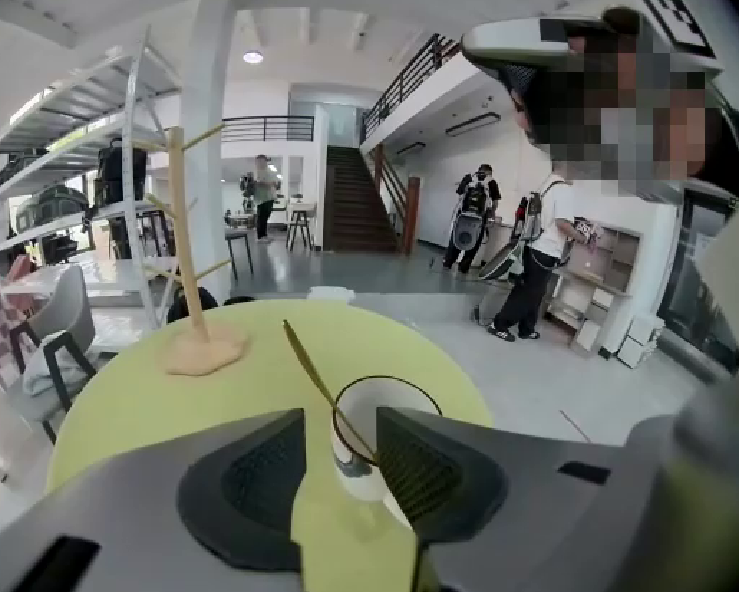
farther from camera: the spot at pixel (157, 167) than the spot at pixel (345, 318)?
yes
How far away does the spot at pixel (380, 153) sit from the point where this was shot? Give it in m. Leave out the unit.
4.26
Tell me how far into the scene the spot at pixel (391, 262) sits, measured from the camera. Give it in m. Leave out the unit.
3.01
